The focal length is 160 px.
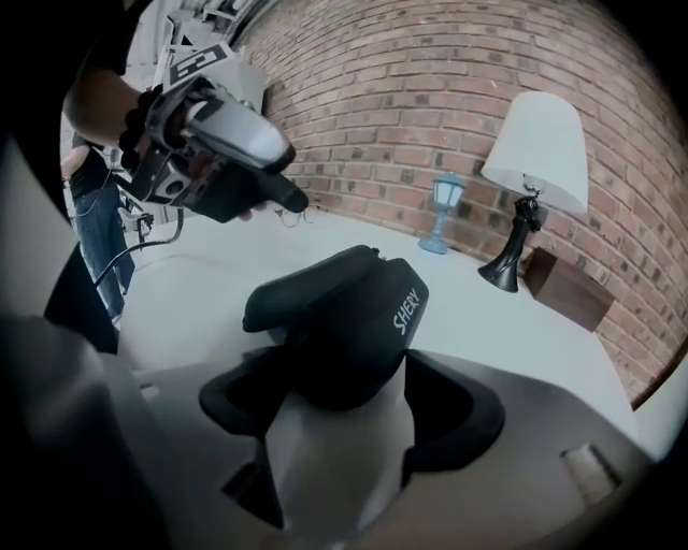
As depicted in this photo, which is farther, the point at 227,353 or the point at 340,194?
the point at 340,194

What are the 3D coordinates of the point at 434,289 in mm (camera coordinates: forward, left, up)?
(222, -128, -29)

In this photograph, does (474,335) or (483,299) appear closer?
(474,335)

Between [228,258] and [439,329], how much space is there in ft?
1.066

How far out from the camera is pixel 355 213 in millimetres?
577

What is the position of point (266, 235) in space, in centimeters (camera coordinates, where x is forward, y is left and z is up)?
(34.9, 19.0, 7.8)

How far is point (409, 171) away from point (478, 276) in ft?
1.124

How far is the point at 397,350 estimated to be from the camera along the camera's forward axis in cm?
10.3

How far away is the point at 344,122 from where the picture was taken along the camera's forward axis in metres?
0.464

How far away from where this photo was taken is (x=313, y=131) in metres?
0.548

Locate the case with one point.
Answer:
(344, 323)

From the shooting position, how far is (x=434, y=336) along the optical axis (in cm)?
14.5

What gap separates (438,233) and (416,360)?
353 millimetres

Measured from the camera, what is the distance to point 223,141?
0.063m

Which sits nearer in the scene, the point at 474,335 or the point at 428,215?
the point at 474,335

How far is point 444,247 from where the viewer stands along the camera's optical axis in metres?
0.357

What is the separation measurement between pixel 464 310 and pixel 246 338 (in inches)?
9.82

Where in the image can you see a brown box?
(570, 285)

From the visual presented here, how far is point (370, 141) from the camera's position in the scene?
1.459 ft
